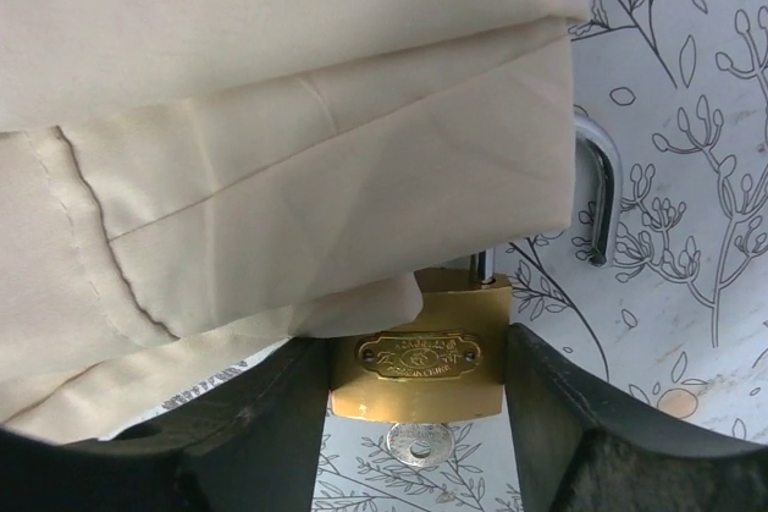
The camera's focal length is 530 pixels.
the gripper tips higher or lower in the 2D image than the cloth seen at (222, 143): lower
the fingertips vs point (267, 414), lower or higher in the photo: higher
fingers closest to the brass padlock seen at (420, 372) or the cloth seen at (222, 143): brass padlock
